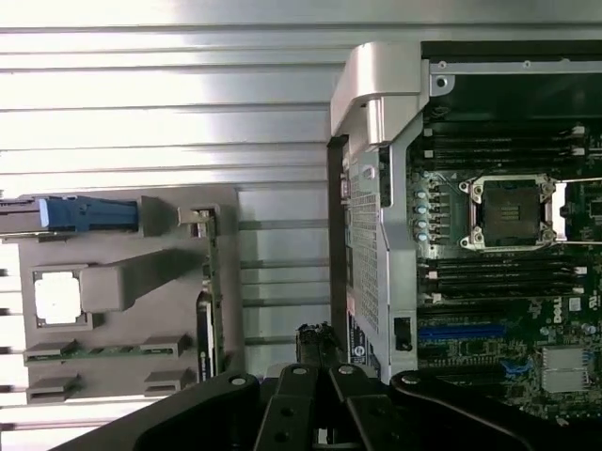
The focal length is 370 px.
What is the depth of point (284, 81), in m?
0.37
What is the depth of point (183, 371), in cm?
36.7
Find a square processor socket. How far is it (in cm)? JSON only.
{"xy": [511, 210], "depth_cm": 36.3}
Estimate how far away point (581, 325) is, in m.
0.37
